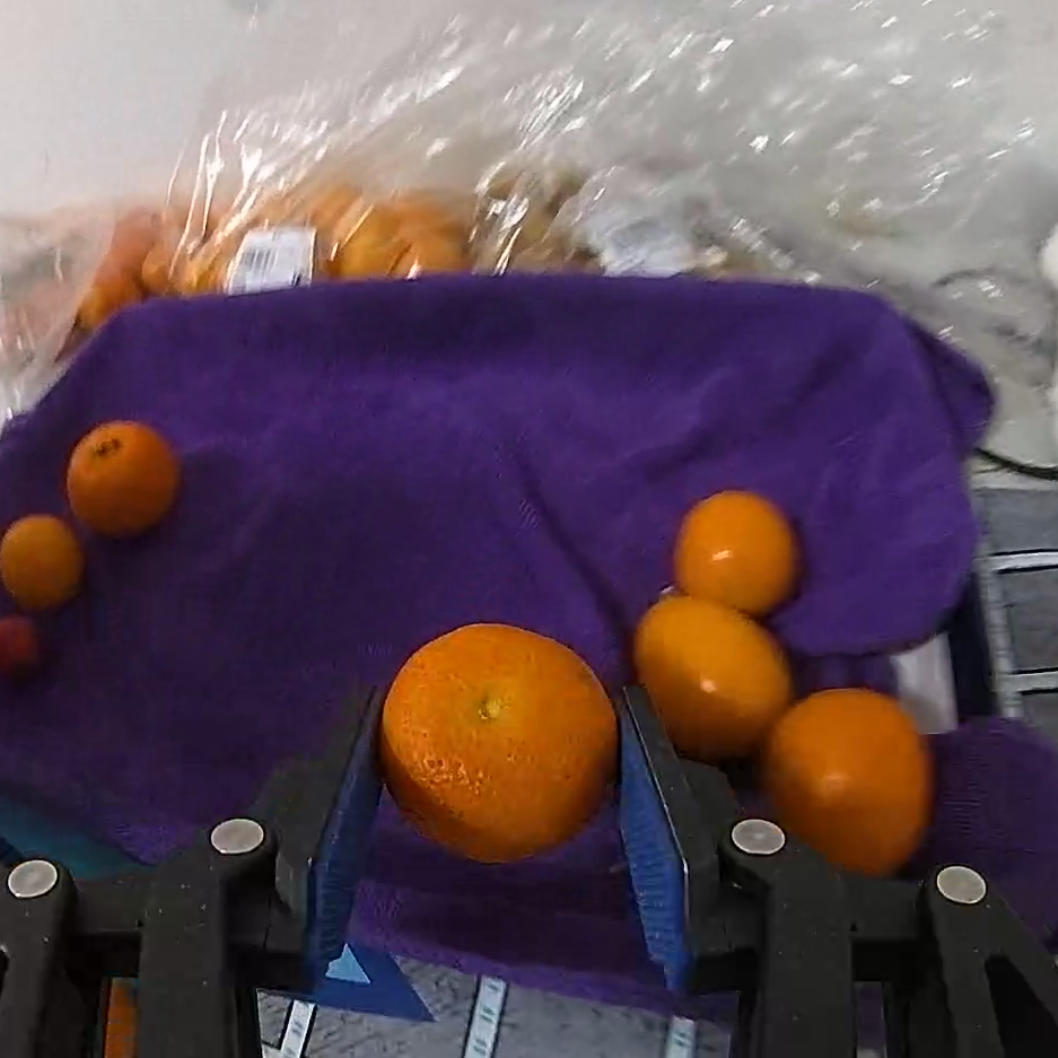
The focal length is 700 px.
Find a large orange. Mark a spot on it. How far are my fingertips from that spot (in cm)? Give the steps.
Where the fingertips would meet: pixel (502, 719), depth ≈ 12.9 cm
Large orange: pixel (498, 725), depth ≈ 10.2 cm
Forward = object depth − fingertip depth = 10.2 − 12.9 = -2.7 cm
Right of the fingertips ≈ -0.1 cm
Down from the fingertips ≈ -0.7 cm
Distance = √(forward² + right² + down²) = √((-2.7)² + (-0.1)² + (-0.7)²) = 2.8 cm
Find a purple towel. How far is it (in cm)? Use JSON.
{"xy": [404, 465], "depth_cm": 23.0}
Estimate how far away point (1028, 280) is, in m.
0.236
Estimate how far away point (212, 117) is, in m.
0.309
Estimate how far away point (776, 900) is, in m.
0.065
